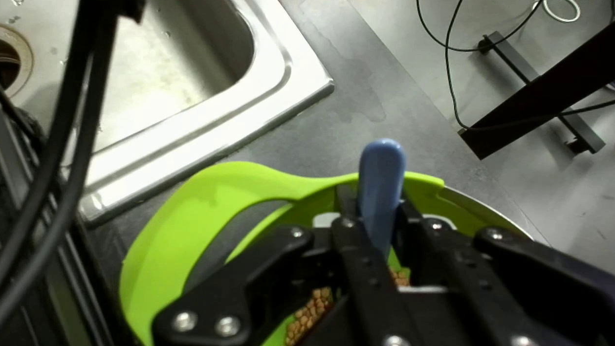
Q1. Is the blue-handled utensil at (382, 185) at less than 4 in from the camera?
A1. No.

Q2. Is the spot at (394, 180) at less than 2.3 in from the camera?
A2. No.

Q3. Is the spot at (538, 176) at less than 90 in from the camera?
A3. Yes.

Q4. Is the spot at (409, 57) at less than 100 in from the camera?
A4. Yes.

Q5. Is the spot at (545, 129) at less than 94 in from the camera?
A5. Yes.

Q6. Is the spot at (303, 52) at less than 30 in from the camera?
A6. Yes.

